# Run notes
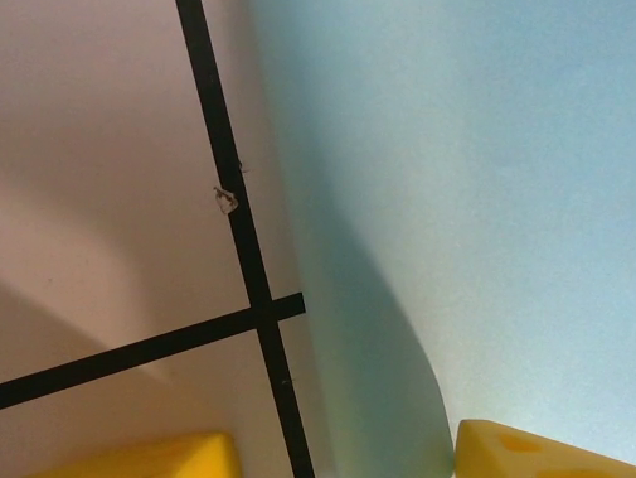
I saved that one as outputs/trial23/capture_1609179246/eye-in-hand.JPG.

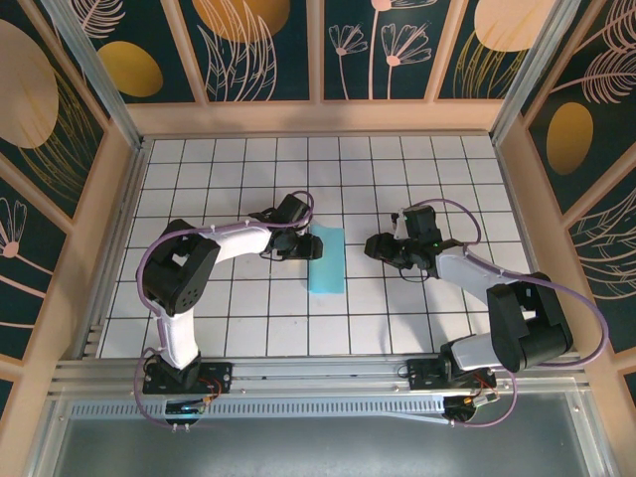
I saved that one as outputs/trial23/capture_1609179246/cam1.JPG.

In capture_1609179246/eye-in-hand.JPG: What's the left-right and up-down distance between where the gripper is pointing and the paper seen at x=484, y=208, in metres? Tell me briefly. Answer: The offset is 0.030 meters to the right and 0.037 meters up.
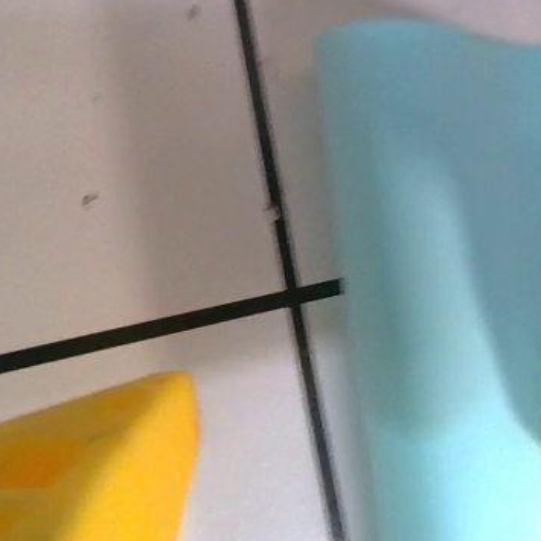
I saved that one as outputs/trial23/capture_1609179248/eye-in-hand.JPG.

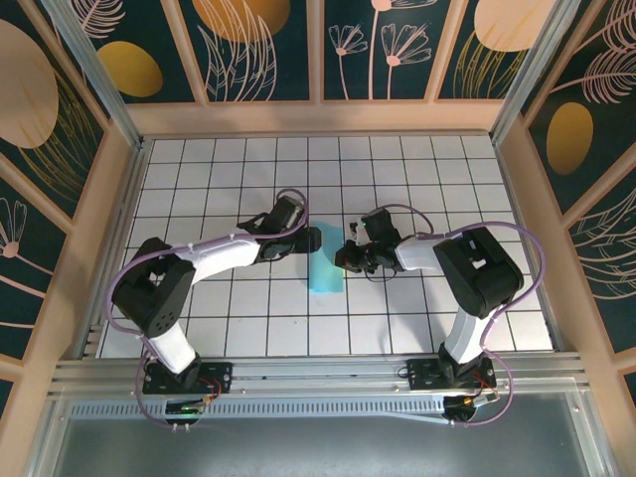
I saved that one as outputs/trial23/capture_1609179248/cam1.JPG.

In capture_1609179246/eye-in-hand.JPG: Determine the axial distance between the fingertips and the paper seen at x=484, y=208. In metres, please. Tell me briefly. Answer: Around 0.027 meters forward.
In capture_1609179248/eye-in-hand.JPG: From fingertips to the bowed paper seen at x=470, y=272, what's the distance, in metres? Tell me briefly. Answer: approx 0.074 meters
